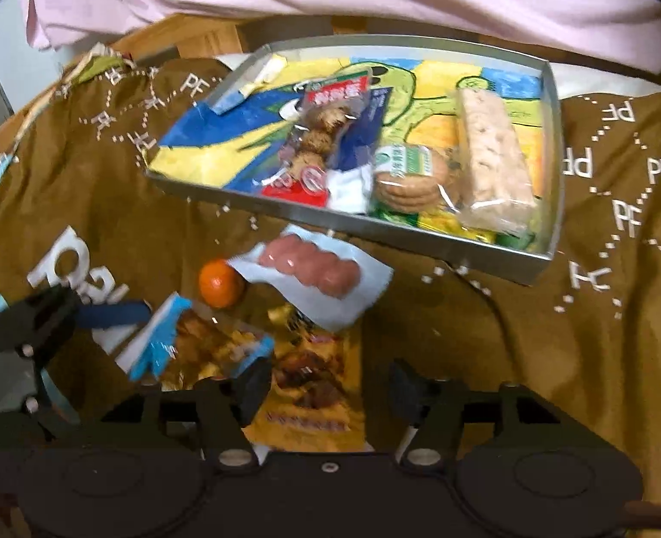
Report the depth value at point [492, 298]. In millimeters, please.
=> ~163 millimeters
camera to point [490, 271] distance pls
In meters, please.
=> ~0.170 meters
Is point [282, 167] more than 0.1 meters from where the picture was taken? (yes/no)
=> Yes
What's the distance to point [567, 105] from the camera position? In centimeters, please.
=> ~19.6 centimeters
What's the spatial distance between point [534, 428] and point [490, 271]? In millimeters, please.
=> ~126 millimeters
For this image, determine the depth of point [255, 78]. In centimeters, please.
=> ~35.1 centimeters
